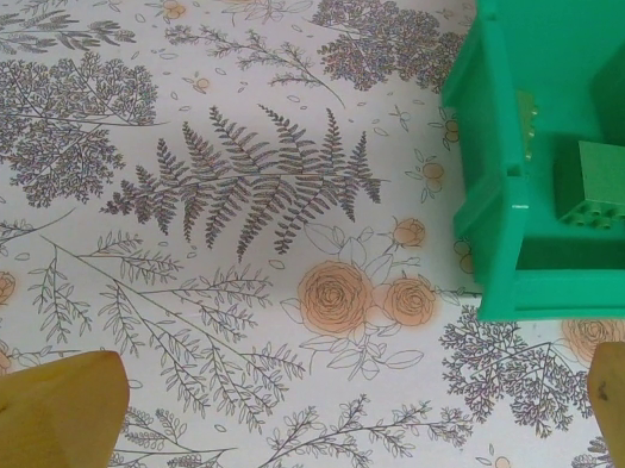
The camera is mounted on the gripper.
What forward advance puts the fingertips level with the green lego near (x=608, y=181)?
about 168 millimetres
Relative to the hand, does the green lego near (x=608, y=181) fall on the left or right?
right
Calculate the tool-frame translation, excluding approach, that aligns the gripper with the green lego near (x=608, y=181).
right: 143 millimetres, then down: 31 millimetres
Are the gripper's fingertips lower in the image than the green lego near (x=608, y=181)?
yes
